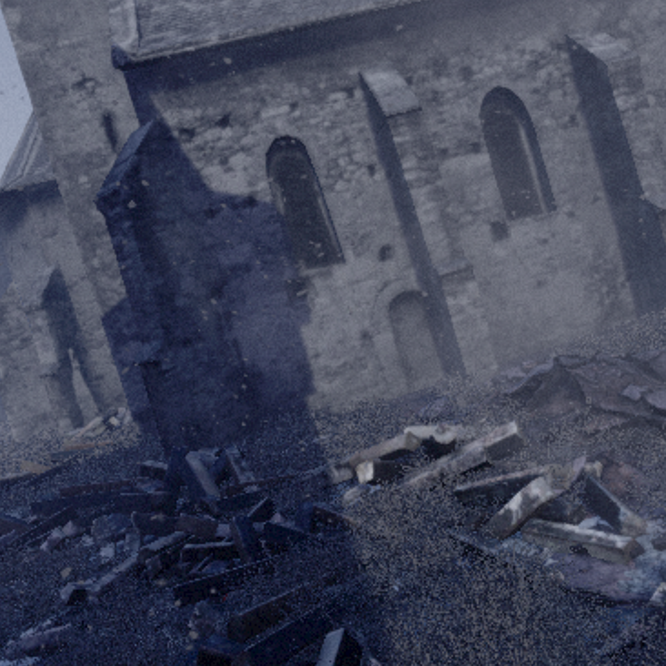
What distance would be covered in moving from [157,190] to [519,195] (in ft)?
23.1

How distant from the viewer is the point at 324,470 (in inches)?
277

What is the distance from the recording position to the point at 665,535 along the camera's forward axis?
4234 millimetres

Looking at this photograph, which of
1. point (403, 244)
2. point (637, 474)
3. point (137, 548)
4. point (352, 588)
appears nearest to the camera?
point (352, 588)

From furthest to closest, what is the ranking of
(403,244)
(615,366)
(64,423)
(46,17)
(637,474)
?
(64,423)
(46,17)
(403,244)
(615,366)
(637,474)

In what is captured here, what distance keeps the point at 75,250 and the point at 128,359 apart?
558 centimetres

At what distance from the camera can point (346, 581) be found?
483 centimetres

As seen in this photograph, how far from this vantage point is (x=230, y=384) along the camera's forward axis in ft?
36.1

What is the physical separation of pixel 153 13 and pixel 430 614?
11.6 m

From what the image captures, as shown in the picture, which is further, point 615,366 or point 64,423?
point 64,423

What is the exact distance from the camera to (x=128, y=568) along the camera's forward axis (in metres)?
6.53

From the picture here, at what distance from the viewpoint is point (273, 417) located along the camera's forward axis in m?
11.3

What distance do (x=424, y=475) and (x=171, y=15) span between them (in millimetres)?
9917

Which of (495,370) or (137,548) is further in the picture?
(495,370)

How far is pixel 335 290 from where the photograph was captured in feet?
36.8

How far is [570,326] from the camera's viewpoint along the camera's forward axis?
37.8ft

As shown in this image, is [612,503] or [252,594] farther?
[252,594]

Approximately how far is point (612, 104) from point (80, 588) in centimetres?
1110

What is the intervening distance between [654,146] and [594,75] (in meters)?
1.79

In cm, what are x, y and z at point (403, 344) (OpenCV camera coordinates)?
(142, 21, 1137)

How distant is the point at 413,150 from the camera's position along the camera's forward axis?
9.89m

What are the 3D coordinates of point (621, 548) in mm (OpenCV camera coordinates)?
(2120, 1568, 4154)

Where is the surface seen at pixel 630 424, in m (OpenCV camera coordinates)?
(3.15, 0.96, 5.92)
